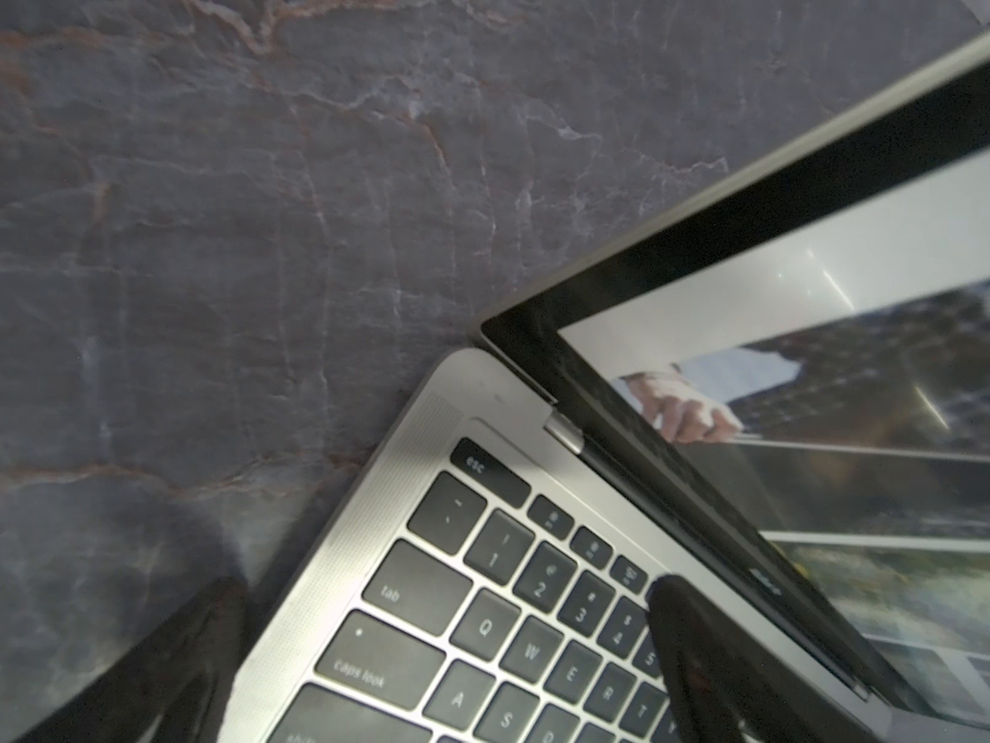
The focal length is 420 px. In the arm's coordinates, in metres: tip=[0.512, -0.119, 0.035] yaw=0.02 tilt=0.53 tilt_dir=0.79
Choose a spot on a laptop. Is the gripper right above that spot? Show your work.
Laptop: pixel (807, 316)
Spot straight below the gripper: (421, 573)
Offset right in the image ~ 0.046 m
Offset up in the image ~ 0.061 m
Image right, in the arm's axes = (cos(yaw), sin(yaw)) = (cos(0.02), sin(0.02)) = (1.000, 0.020)
Image up, in the arm's axes = (-sin(yaw), cos(yaw)) = (-0.020, 1.000)
Move = offset right * image right + offset up * image up = 0.046 * (1.000, 0.020) + 0.061 * (-0.020, 1.000) = (0.045, 0.062) m
Goal = tip + move = (0.512, -0.119) + (0.045, 0.062) = (0.557, -0.057) m
Length of the move = sqrt(0.045**2 + 0.062**2) = 0.077 m
Lined up (within 0.02 m)? 0.077 >= 0.02, so no
